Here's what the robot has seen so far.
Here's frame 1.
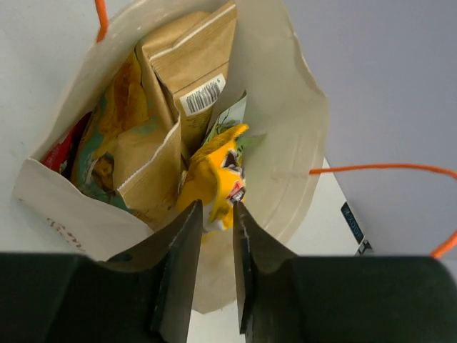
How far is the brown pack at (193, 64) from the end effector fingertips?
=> 12.6cm
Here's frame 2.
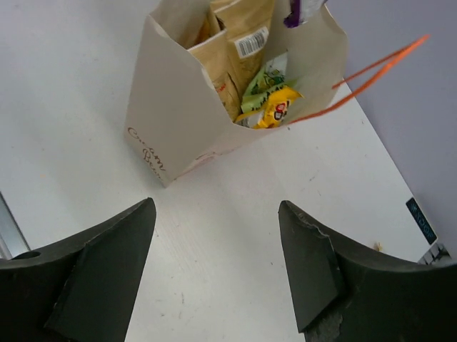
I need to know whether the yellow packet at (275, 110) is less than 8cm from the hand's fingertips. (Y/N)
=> N
